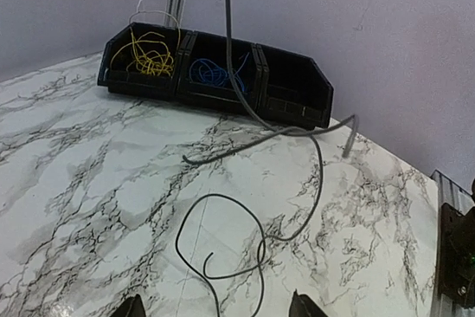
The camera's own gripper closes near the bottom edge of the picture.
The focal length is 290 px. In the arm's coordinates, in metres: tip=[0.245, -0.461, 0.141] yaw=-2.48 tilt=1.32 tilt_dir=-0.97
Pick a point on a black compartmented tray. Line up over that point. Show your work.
Black compartmented tray: pixel (124, 81)
Going straight down, the gripper lands: below the image
Offset right in the image: about -0.114 m
Offset up in the image: about 0.346 m
Image right, in the arm's axes = (cos(yaw), sin(yaw)) = (cos(-2.48), sin(-2.48)) = (-0.789, -0.614)
Image up, in the arm's axes = (-sin(yaw), cos(yaw)) = (0.614, -0.789)
Move = offset right * image right + offset up * image up = -0.114 * (-0.789, -0.614) + 0.346 * (0.614, -0.789) = (0.302, -0.203) m
Goal = tip + move = (0.245, -0.461) + (0.302, -0.203) = (0.547, -0.664) m
Length of the move = sqrt(0.302^2 + (-0.203)^2) = 0.364 m
Lined up already (within 0.02 m)? 0.364 >= 0.02, so no
